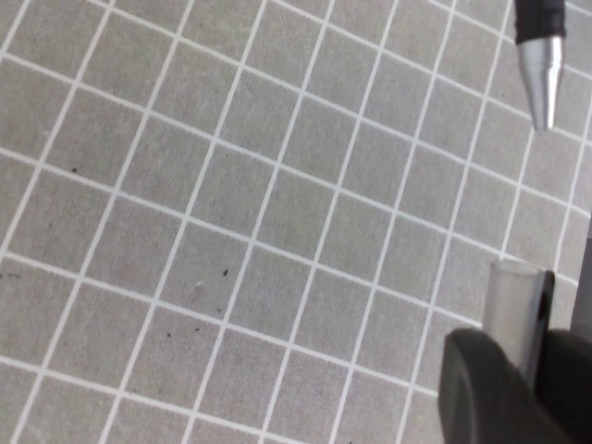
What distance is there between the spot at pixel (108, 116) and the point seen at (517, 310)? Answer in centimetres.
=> roughly 24.9 cm
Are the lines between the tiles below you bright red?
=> No, they're white.
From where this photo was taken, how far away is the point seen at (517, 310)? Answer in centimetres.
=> roughly 11.8 cm
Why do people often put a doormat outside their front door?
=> So that visitors can wipe dirt off their shoes before coming inside.
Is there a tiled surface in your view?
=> Yes, there is.
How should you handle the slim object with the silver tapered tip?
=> Grip it gently by its dark body and keep the tip from knocking against anything.
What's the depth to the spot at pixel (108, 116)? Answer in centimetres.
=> roughly 30.4 cm
